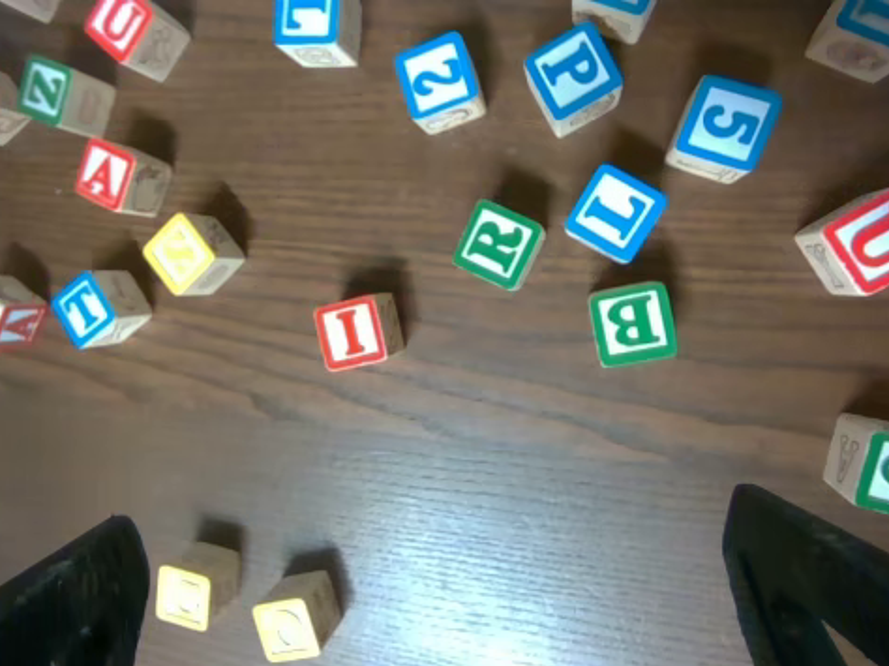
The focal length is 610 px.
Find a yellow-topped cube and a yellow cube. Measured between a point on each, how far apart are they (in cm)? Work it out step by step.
Yellow-topped cube: pixel (190, 252), depth ≈ 29.3 cm
Yellow cube: pixel (299, 612), depth ≈ 29.3 cm
Difference across the image ≈ 18.2 cm
Depth difference = 29.3 − 29.3 = 0.0 cm
Total distance = √(difference across the image² + depth difference²) = √(18.2² + 0.0²) = 18.2 cm
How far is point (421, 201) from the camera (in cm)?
29.1
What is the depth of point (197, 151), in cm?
31.9
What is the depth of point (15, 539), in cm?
37.4
